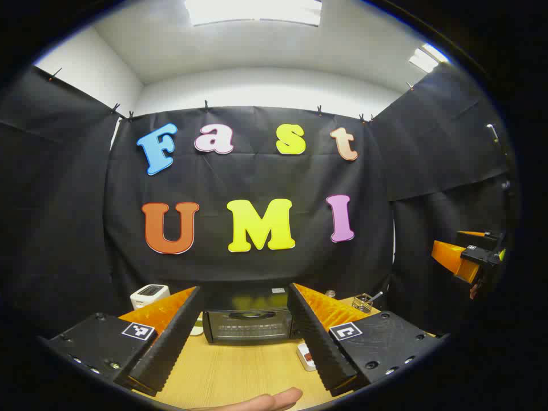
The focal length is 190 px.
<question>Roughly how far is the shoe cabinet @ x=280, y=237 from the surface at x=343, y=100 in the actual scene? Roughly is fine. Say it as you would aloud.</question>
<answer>Not in view.</answer>
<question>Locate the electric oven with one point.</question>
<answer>x=250, y=325</answer>
